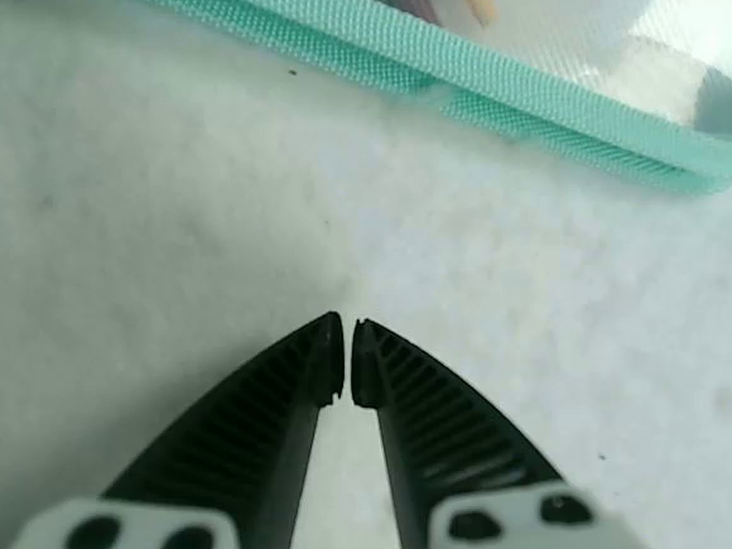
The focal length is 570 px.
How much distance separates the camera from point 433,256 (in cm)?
17.7

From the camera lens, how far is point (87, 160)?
163mm

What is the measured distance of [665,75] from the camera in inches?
7.27

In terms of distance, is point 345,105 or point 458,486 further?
point 345,105

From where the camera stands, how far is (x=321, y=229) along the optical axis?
0.172 m

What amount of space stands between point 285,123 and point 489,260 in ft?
0.248

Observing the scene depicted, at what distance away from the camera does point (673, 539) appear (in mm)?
186

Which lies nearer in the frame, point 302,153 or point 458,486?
point 458,486

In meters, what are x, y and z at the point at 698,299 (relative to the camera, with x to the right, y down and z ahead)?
(0.113, 0.009, 0.190)

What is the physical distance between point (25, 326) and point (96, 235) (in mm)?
31

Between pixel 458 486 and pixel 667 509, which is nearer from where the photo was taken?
pixel 458 486

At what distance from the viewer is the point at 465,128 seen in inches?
7.00

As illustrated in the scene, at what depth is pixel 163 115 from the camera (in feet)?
0.546

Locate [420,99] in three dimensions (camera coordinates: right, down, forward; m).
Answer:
(0.017, -0.053, 0.171)

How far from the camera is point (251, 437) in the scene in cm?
10.0

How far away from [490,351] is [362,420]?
0.046m

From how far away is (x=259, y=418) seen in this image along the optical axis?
106 millimetres

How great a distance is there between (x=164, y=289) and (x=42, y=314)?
32 mm

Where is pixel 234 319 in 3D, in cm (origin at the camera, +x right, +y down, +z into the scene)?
(-3.8, 1.3, 16.8)

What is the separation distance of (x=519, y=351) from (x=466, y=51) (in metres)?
0.093

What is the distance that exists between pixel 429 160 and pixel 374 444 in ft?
0.290
